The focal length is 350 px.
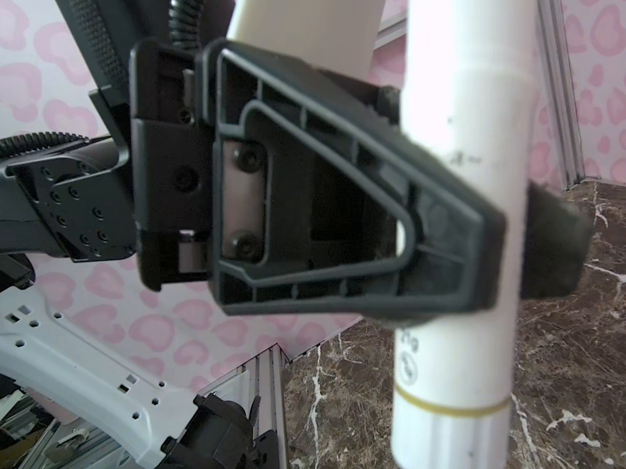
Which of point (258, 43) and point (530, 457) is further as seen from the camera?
point (530, 457)

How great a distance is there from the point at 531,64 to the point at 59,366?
0.414 meters

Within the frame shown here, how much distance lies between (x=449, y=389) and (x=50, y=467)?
0.979 metres

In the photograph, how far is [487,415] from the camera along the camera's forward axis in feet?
0.188

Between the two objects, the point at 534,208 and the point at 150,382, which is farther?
the point at 150,382

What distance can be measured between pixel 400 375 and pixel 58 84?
2.222 ft

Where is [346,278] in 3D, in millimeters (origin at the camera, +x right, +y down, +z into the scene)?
(7, 9, 72)

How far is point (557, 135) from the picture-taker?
67.9 centimetres

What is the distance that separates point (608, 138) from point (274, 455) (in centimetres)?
77.2

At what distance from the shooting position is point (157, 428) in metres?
0.355

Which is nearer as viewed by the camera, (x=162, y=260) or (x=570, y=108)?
(x=162, y=260)

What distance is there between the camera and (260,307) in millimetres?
93

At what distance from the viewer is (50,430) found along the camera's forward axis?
3.002 feet

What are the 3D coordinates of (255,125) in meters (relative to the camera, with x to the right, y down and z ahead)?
(-0.012, -0.024, 0.090)

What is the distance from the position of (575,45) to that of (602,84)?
0.086 metres

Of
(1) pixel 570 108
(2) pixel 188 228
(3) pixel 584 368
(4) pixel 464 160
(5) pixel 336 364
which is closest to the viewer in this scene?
(4) pixel 464 160

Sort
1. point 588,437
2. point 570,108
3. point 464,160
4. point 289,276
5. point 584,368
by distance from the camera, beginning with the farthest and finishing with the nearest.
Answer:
1. point 570,108
2. point 584,368
3. point 588,437
4. point 289,276
5. point 464,160

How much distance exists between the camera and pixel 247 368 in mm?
708

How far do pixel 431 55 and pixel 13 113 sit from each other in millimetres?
695

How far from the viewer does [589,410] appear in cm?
29.7

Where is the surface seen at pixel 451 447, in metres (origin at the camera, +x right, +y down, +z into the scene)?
(0.025, 0.036, 0.058)

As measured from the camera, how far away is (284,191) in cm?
9.6

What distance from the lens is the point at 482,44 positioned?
5.5cm
